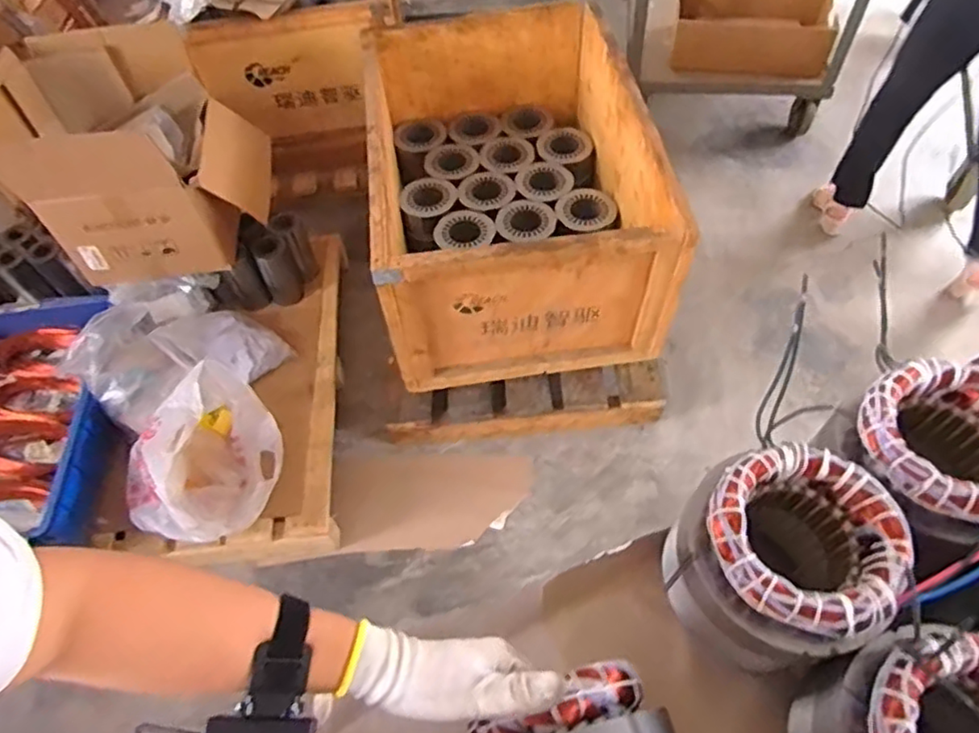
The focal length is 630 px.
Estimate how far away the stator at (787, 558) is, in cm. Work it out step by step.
Edges: (661, 558), (914, 558)
True size ≈ 20.9 cm
Size in pixels = 914 − 661 = 253 px
Depth = focal length × true size / size in pixels = 630 × 20.9 / 253 = 52.0 cm
